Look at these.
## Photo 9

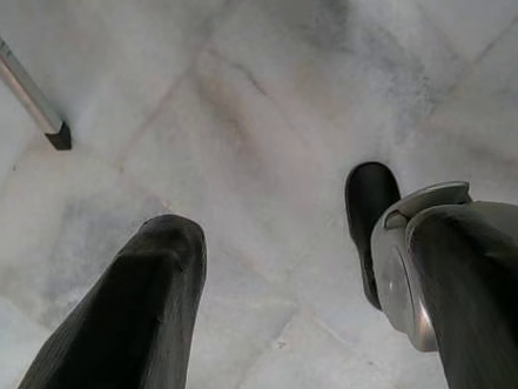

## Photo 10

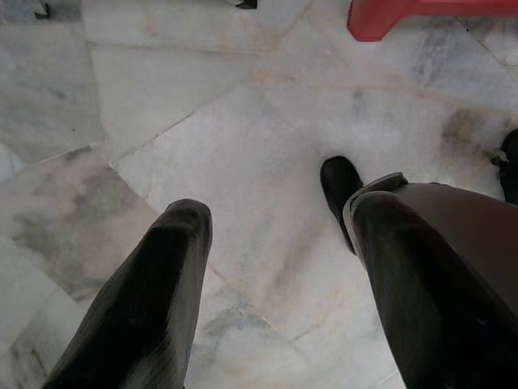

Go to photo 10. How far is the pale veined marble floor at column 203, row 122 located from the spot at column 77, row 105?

0.266 meters

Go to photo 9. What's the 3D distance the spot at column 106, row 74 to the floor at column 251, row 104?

0.196 meters

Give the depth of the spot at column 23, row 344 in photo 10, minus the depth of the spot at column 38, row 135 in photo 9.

0.142 meters

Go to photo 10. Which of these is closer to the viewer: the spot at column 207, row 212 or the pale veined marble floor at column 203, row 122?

the spot at column 207, row 212

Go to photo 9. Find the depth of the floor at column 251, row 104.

0.623 meters

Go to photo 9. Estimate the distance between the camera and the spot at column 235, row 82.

0.623 meters

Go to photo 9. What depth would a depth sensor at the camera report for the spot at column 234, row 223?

0.641 meters

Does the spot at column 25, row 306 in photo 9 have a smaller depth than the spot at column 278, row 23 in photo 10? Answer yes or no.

no

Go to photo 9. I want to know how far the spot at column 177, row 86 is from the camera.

0.632 meters

